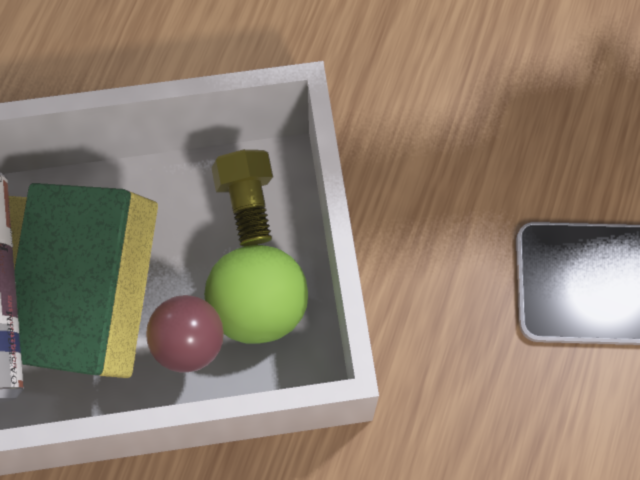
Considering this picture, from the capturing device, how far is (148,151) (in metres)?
0.669

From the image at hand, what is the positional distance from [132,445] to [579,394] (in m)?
0.263

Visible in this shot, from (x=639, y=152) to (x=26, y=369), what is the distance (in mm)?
407

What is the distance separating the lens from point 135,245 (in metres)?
0.573

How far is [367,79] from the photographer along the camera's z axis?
2.277ft

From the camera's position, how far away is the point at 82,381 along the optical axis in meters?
0.624

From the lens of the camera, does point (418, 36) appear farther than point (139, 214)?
Yes

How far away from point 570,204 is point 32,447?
0.355m

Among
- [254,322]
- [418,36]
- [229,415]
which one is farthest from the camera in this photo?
[418,36]

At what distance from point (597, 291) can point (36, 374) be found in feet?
1.120

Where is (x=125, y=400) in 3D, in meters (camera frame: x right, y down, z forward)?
(-0.115, 0.095, 0.620)

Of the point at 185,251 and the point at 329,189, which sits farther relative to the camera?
the point at 185,251

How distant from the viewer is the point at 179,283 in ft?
2.113

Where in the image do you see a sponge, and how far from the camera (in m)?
(82, 277), 0.562 m

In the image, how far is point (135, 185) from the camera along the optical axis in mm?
666

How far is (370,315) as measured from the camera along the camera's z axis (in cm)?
64.0

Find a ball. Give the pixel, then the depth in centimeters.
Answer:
(184, 333), 56.2 centimeters

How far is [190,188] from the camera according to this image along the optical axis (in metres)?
0.665

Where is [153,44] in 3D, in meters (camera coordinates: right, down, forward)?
(-0.112, -0.131, 0.703)
